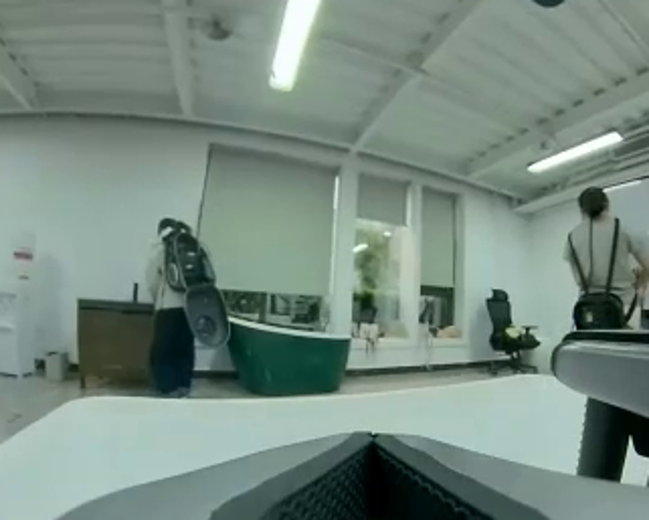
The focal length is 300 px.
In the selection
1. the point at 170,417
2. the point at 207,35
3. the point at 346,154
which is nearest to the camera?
the point at 170,417

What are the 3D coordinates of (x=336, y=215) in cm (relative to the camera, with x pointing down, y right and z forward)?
(-54.3, 14.2, 370.9)

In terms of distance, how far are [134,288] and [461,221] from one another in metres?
4.165

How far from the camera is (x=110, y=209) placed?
2990mm

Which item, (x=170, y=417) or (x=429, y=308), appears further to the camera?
(x=429, y=308)

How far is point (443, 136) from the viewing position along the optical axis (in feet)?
11.347

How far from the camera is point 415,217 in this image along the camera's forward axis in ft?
13.065

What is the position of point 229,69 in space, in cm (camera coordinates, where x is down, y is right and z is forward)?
(-178.0, -91.9, 264.6)

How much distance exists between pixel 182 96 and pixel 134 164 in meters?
0.959

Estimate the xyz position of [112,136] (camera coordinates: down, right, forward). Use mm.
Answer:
(-1392, -2383, 3052)

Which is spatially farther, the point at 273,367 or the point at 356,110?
the point at 356,110

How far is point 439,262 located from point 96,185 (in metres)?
4.326

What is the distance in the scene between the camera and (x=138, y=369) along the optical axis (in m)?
2.365

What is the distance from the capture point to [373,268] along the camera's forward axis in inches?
149.22

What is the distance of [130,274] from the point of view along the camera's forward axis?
9.808ft

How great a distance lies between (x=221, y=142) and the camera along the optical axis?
3425 millimetres

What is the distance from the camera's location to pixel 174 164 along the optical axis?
325.6 cm

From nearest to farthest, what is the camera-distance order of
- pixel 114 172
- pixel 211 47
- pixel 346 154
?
pixel 211 47 → pixel 114 172 → pixel 346 154

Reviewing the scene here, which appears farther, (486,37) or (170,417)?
(486,37)

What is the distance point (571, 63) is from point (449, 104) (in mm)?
1232

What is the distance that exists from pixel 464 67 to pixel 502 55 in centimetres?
35.0

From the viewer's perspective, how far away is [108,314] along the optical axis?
7.602 feet

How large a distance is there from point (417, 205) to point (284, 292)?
6.944 feet
